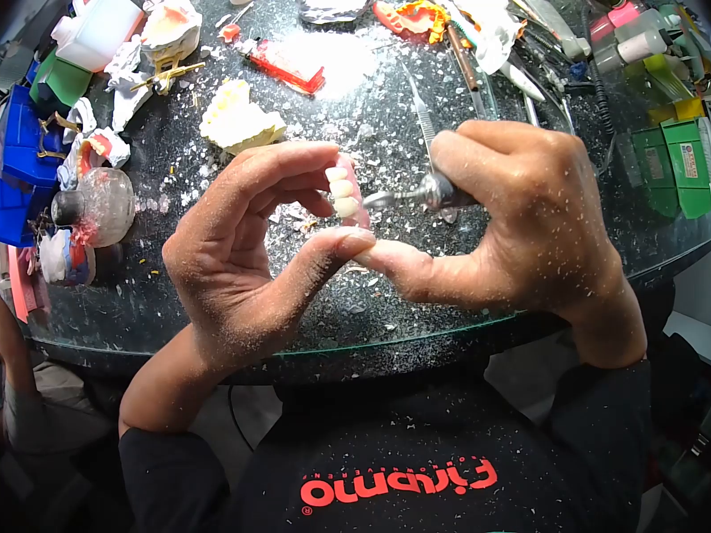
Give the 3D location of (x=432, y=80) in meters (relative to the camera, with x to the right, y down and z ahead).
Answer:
(0.063, -0.154, 0.182)

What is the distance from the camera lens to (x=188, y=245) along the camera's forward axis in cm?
9.3

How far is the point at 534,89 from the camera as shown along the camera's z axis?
16.1cm

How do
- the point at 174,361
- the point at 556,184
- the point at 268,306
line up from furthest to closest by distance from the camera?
the point at 174,361
the point at 268,306
the point at 556,184

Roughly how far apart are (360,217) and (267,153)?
4.6 centimetres

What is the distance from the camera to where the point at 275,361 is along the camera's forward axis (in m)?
0.23

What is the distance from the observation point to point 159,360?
0.17 metres

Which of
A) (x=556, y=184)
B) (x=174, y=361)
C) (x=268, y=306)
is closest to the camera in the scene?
(x=556, y=184)

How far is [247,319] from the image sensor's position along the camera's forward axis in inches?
4.47

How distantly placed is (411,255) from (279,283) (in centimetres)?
5.7

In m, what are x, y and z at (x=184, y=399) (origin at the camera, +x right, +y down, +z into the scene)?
(-0.135, 0.106, 0.166)

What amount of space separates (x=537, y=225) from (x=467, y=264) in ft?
0.11

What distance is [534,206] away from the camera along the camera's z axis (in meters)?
0.08

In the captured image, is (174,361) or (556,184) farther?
(174,361)

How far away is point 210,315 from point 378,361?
0.16 m

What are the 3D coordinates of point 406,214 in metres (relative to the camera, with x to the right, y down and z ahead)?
(0.039, -0.039, 0.202)

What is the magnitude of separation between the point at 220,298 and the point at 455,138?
0.406 ft

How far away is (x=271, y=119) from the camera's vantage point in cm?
17.2

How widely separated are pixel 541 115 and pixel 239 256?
0.921ft

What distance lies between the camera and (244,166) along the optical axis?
0.311ft

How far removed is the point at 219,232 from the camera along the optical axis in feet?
0.32

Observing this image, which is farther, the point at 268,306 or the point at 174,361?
the point at 174,361
